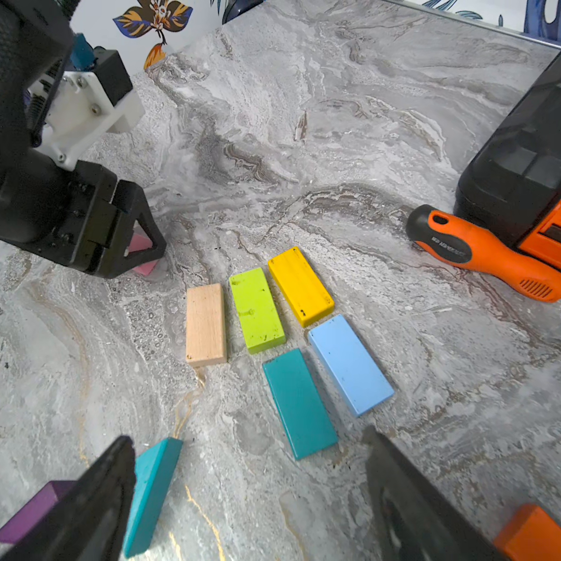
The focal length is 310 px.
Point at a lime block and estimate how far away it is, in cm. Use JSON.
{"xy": [257, 310], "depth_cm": 24.3}
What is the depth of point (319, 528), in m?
0.183
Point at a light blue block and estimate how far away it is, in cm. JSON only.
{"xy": [348, 365], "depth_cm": 21.4}
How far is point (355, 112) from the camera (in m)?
0.369
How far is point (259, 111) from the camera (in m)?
0.394
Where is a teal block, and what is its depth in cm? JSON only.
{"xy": [298, 404], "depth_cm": 20.6}
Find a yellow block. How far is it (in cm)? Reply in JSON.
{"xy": [300, 286], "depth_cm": 25.0}
